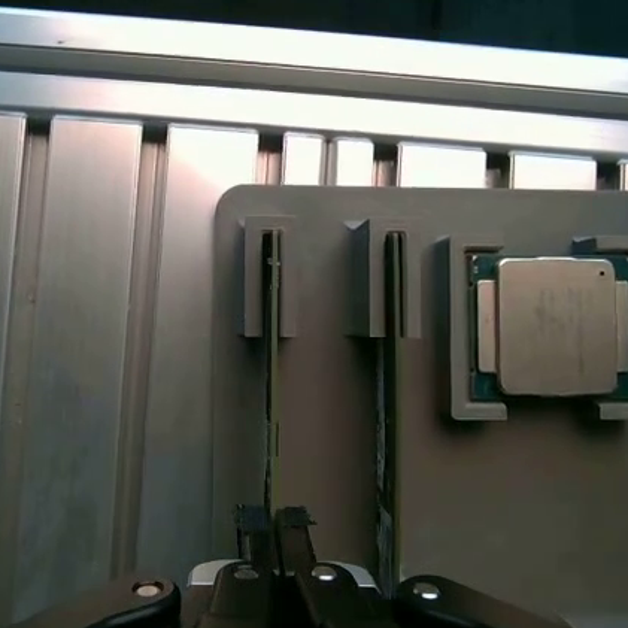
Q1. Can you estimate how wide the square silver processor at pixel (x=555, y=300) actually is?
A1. About 4 centimeters.

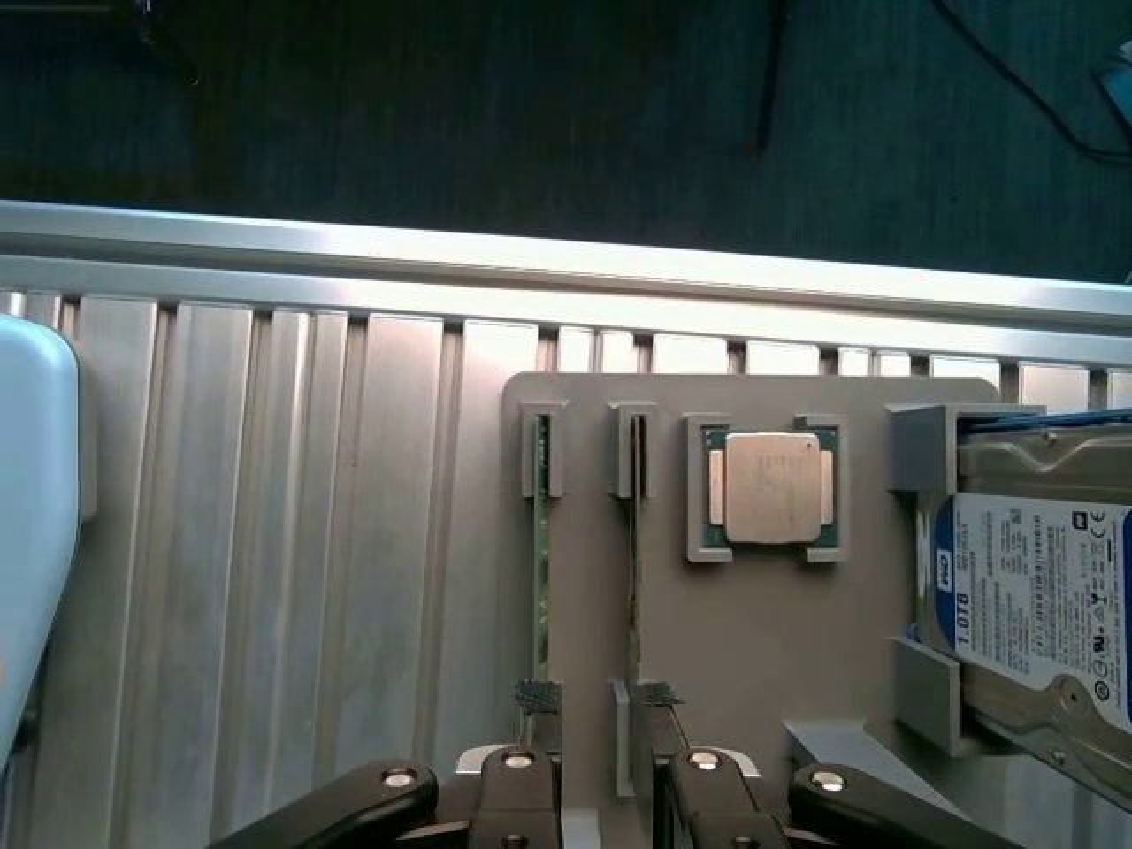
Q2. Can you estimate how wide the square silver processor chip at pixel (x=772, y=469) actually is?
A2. About 4 centimeters.

